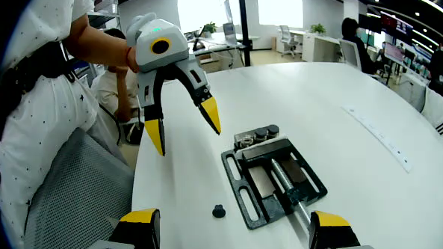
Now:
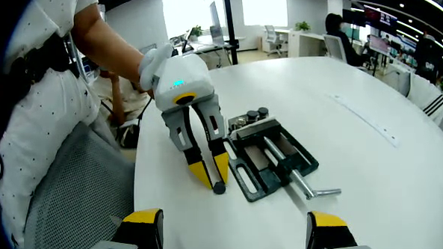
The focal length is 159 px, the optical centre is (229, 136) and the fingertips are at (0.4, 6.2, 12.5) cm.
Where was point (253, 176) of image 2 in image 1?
[256, 202]
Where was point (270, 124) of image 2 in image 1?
[280, 144]
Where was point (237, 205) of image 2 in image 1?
[237, 230]
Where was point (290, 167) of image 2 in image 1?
[297, 200]
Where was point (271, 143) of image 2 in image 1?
[279, 168]
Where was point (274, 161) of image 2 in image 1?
[280, 187]
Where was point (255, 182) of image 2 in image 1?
[258, 208]
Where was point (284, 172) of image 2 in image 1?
[289, 203]
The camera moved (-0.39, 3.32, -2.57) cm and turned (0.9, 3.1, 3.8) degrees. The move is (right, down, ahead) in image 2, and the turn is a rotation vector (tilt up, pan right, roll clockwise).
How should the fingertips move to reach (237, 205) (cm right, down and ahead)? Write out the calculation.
In image 1: (237, 230)
Lens distortion: too large to triangulate
Estimated depth ≈ 21.4 cm
Right of the camera ≈ 1.2 cm
Down from the camera ≈ 9.9 cm
Offset = (right, down, depth) − fingertips = (1.2, 9.9, 21.4) − (0.4, 6.2, 12.5) = (0.8, 3.7, 8.9) cm
Is that point where the fingertips would close? no
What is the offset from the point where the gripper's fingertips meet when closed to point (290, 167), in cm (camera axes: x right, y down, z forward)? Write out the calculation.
In image 1: (297, 200)
Lens distortion: too large to triangulate
Estimated depth ≈ 20.4 cm
Right of the camera ≈ 8.5 cm
Down from the camera ≈ 4.3 cm
Offset = (right, down, depth) − fingertips = (8.5, 4.3, 20.4) − (0.4, 6.2, 12.5) = (8.1, -1.9, 7.9) cm
Is that point where the fingertips would close? no
